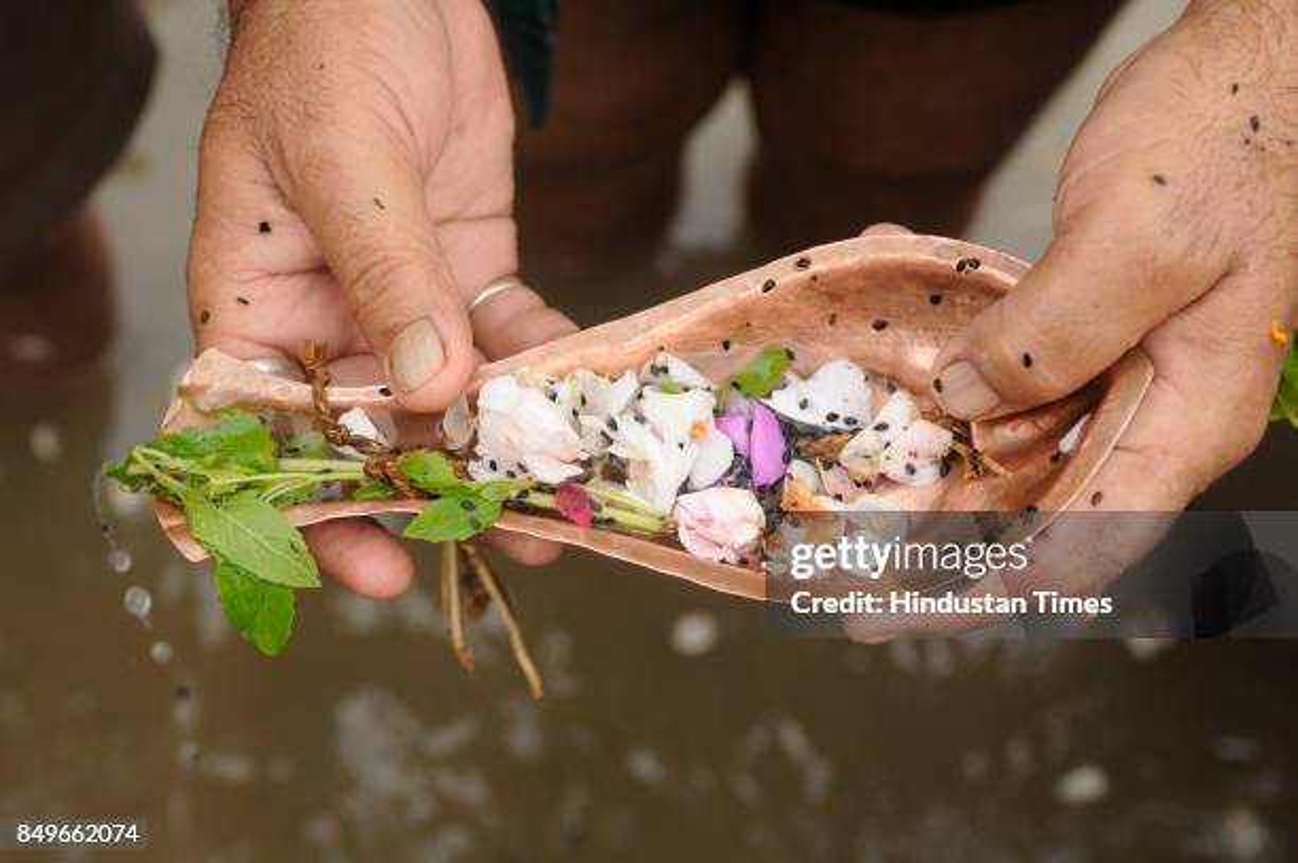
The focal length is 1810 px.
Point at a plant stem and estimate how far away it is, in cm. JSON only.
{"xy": [605, 512], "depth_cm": 43.4}
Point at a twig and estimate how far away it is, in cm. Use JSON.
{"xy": [505, 618], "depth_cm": 48.5}
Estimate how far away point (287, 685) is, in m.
0.64
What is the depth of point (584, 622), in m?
0.65
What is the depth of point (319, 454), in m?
0.44
